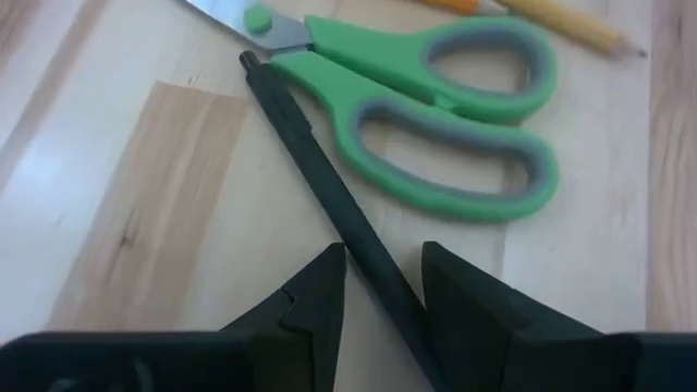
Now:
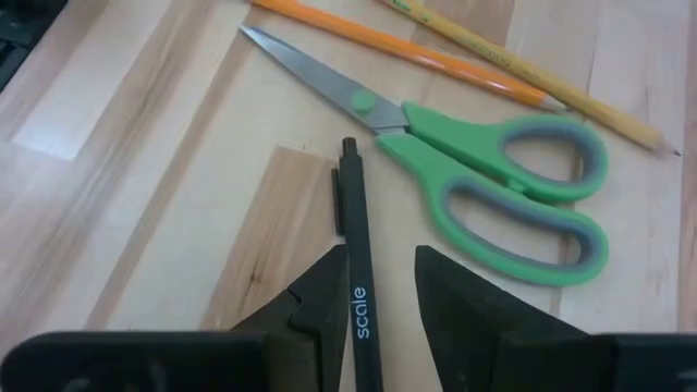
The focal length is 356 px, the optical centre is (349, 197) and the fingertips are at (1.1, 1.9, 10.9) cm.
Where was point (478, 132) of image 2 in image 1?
[398, 43]
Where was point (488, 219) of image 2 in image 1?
[413, 147]
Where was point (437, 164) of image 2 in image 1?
[346, 86]
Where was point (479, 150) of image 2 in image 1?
[398, 64]
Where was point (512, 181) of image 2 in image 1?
[440, 97]
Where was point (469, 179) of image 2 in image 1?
[389, 100]
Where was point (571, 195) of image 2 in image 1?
[513, 108]
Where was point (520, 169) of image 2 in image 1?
[449, 82]
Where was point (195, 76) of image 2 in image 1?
out of view
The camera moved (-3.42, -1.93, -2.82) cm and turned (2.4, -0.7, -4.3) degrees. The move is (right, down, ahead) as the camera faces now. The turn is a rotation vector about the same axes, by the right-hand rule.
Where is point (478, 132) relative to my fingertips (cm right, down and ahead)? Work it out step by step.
Match in image 1: (398, 43)
Lens distortion: small
Without the rotation = (398, 43) rotated by (-2.4, 0.7, 4.3) degrees = (412, 64)
Disparity in y = 64 − 132 = -68 px
Pixels from centre = 64 − 197 = -133 px
Depth = (focal length × move down − pixels from centre × move ahead) / disparity = (356 × (-1.93) − (-133) × (-2.82)) / (-68) = (-687.08 − 375.06) / (-68) = -1062.14 / (-68) = 15.6 cm
Right of the camera = (x − centre x) × depth / focal length = (478 − 349) × 15.6 / 356 = 5.7 cm
Down from the camera = (y − centre y) × depth / focal length = (132 − 197) × 15.6 / 356 = -2.8 cm
From the fingertips = (right, down, depth) − fingertips = (5.7, -2.8, 15.6) − (1.1, 1.9, 10.9) = (4.6, -4.7, 4.7) cm
Between the fingers? no
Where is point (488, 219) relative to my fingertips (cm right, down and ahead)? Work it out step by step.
Match in image 1: (413, 147)
Lens distortion: small
Without the rotation = (413, 147) rotated by (-2.4, 0.7, 4.3) degrees = (420, 167)
Disparity in x = 420 − 488 = -68 px
Pixels from centre = 420 − 349 = 71 px
Depth = (focal length × move right − pixels from centre × move ahead) / disparity = (356 × (-3.42) − 71 × (-2.82)) / (-68) = (-1217.52 − (-200.22)) / (-68) = -1017.3 / (-68) = 15.0 cm
Right of the camera = (x − centre x) × depth / focal length = (488 − 349) × 15.0 / 356 = 5.9 cm
Down from the camera = (y − centre y) × depth / focal length = (219 − 197) × 15.0 / 356 = 0.9 cm
From the fingertips = (right, down, depth) − fingertips = (5.9, 0.9, 15.0) − (1.1, 1.9, 10.9) = (4.8, -1.0, 4.1) cm
Between the fingers? no
